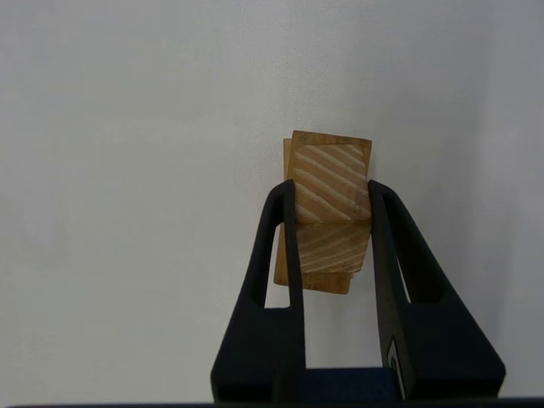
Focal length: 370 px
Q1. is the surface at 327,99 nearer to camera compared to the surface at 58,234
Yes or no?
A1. yes

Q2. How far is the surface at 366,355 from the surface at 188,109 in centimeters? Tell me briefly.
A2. Somewhere around 15 cm.

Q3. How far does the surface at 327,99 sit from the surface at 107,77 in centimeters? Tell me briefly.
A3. Straight line: 11 cm.

